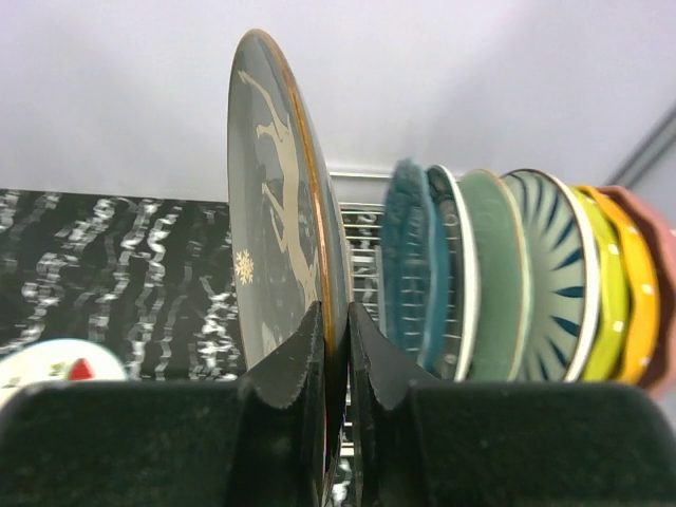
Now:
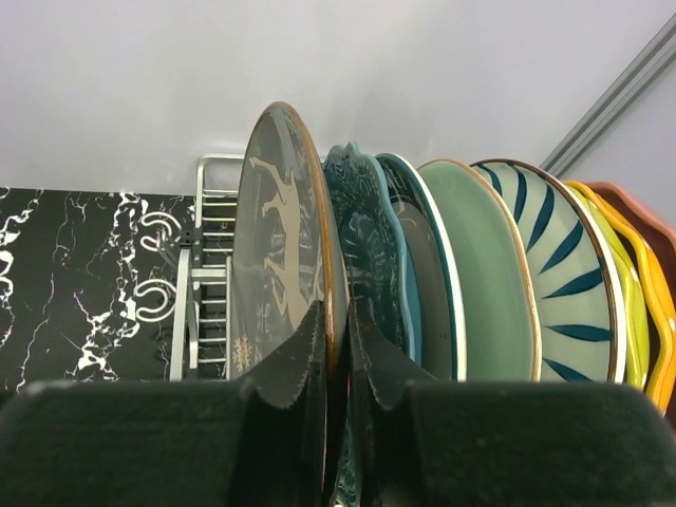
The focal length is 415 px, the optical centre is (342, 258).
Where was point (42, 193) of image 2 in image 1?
[185, 203]
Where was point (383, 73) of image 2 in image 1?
[453, 105]
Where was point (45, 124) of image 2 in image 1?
[193, 150]
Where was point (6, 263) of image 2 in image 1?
[160, 253]
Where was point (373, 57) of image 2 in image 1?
[444, 93]
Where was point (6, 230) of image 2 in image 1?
[159, 229]
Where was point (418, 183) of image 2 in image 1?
[454, 191]
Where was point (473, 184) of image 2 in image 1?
[495, 190]
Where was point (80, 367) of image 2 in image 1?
[204, 331]
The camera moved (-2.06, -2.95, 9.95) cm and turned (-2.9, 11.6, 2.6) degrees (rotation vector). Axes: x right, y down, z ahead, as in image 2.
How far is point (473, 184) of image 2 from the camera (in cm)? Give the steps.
Match in image 1: (495, 190)
Lens distortion: small
Corrected for the turn = (495, 190) rotated by (2.9, -11.6, -2.6) degrees = (403, 167)
Parallax in x = 403 - 473 = -70 px
Pixels from centre = 403 - 342 = 61 px
Depth = (focal length · move right - pixels from centre · move ahead) / parallax = (415 · (-2.06) - 61 · 9.95) / (-70) = (-854.9 - 606.95) / (-70) = -1461.85 / (-70) = 20.9 cm
